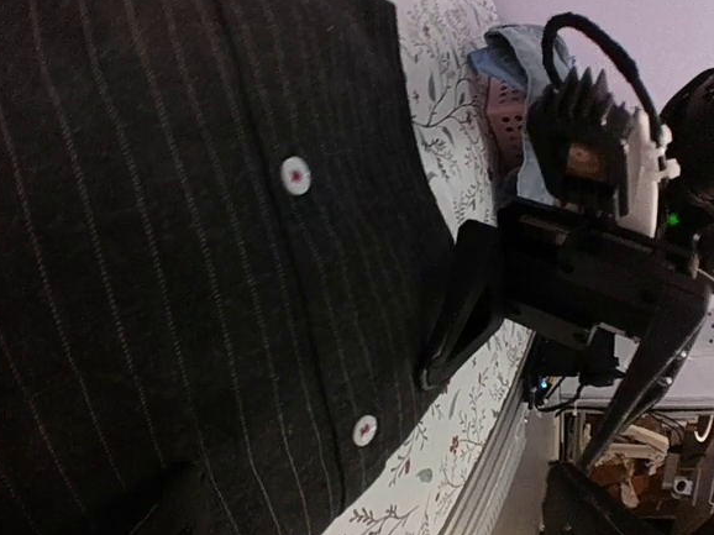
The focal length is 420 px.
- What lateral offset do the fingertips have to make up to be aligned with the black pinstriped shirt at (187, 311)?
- Should be 0.044 metres left.
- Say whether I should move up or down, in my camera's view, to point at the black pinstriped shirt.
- In the picture, up.
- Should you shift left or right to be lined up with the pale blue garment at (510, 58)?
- Right, I think.
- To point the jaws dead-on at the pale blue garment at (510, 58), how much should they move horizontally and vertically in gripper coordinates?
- The gripper should go 0.145 metres right and 0.128 metres up.
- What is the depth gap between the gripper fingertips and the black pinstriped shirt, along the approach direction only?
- 0.017 metres ahead.
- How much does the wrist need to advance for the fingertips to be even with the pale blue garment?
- Roughly 0.398 metres ahead of the tips.
